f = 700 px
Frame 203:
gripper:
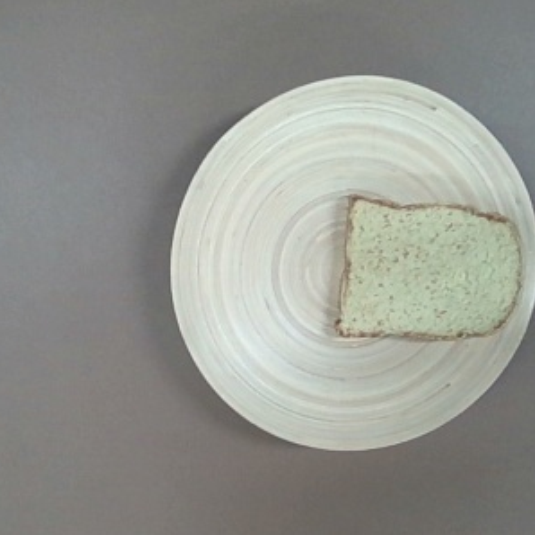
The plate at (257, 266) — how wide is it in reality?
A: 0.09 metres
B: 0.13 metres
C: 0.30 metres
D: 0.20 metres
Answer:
C
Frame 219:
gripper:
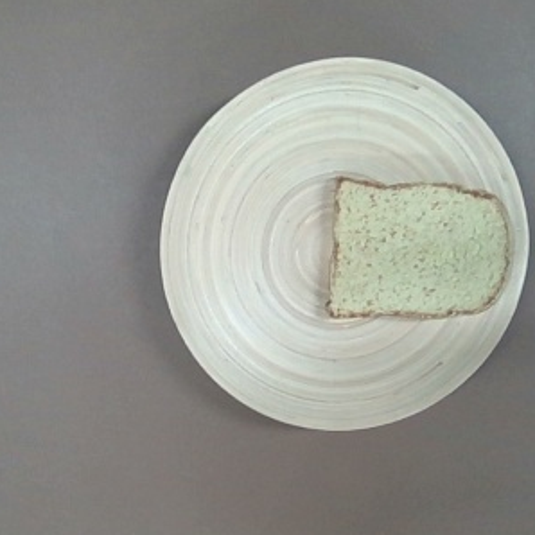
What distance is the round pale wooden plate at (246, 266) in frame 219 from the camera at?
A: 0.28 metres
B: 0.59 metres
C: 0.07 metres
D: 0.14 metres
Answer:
B
